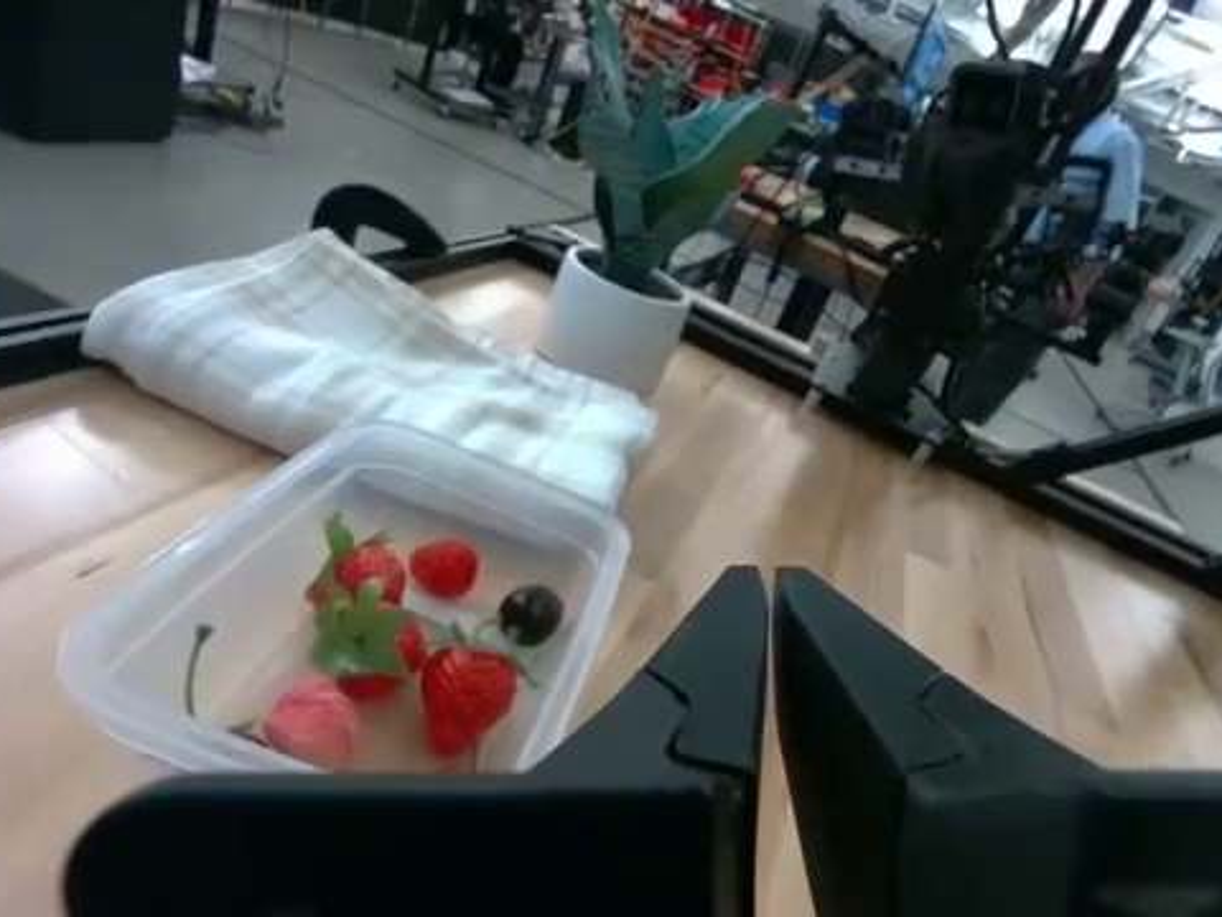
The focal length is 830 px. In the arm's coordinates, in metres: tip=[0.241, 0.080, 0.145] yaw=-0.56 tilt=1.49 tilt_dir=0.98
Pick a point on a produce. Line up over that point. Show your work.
Produce: pixel (416, 645)
Spot straight below the gripper: below the image
Offset right in the image ~ -0.060 m
Offset up in the image ~ 0.133 m
Image right, in the arm's axes = (cos(yaw), sin(yaw)) = (cos(-0.56), sin(-0.56)) = (0.847, -0.531)
Image up, in the arm's axes = (-sin(yaw), cos(yaw)) = (0.531, 0.847)
Move = offset right * image right + offset up * image up = -0.060 * (0.847, -0.531) + 0.133 * (0.531, 0.847) = (0.020, 0.145) m
New position = tip + move = (0.241, 0.080) + (0.020, 0.145) = (0.261, 0.225) m
Length of the move = sqrt(0.020**2 + 0.145**2) = 0.146 m
Lined up before moving (within 0.02 m)? 0.146 >= 0.02, so no
